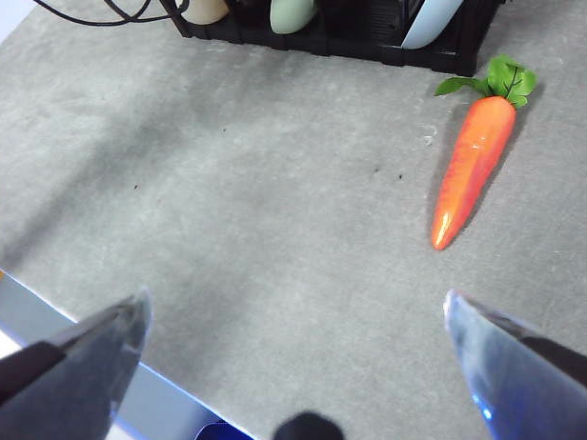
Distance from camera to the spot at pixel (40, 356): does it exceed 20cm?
no
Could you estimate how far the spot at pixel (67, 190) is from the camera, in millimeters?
539
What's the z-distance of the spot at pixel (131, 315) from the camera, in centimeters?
11.5
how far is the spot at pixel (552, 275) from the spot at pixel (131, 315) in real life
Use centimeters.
31.4
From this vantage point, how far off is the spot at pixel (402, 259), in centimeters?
36.2
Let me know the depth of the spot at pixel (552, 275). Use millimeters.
320
